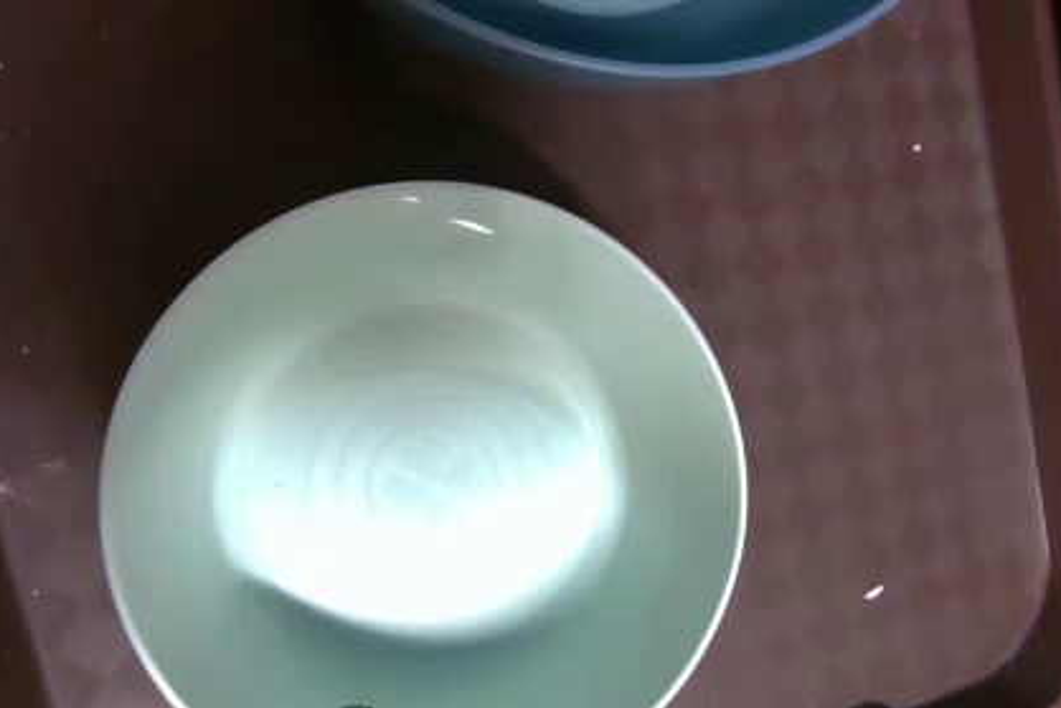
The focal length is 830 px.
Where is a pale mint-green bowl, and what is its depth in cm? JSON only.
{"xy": [422, 496], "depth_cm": 19.5}
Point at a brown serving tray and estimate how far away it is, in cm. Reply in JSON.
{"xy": [902, 331], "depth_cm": 23.8}
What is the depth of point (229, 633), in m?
0.168
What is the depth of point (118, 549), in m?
0.137
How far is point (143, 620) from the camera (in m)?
0.140
